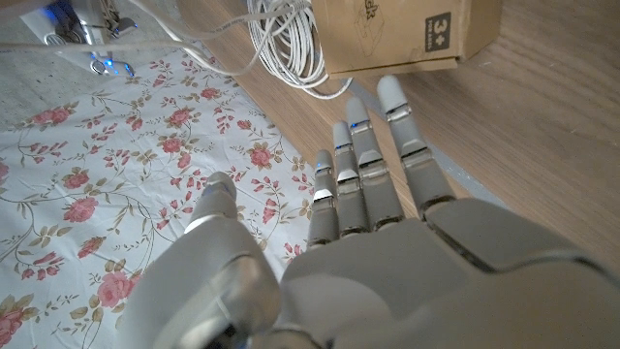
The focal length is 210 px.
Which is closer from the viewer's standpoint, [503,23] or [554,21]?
[554,21]

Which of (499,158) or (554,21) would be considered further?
(499,158)

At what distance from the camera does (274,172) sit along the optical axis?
1.835 feet

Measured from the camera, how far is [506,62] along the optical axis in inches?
7.22

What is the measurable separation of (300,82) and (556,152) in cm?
36.1

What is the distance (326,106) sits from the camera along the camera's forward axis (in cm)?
40.3

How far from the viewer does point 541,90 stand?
0.576 feet

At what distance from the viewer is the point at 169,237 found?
1.494 feet

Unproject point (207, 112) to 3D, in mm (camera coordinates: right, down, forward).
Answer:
(-308, -198, 649)

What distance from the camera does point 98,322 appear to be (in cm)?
36.9

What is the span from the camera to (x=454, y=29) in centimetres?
14.6

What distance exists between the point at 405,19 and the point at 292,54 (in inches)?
10.30

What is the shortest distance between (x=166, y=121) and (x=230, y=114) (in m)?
0.179

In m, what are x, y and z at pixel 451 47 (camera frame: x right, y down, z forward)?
(0.101, -0.088, 0.152)

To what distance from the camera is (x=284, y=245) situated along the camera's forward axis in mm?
463

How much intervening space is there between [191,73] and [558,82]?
867 mm
